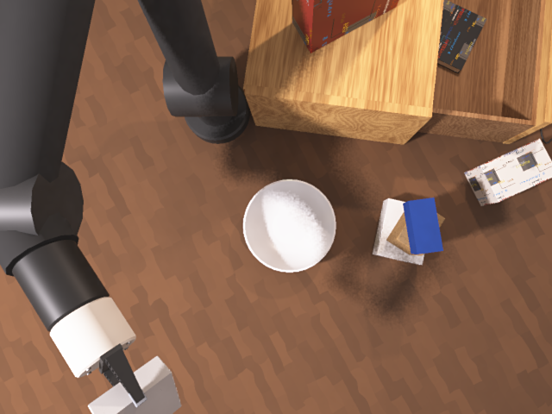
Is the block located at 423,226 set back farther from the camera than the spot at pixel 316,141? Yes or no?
No
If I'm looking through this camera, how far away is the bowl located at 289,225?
0.802 metres
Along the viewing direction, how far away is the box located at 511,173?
0.719 metres
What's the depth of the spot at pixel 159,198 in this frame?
0.827 metres
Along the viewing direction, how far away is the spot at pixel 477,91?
0.793 metres
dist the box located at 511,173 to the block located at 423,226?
0.237 metres
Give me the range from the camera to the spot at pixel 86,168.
0.842 metres
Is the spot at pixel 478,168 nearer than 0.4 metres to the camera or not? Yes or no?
No
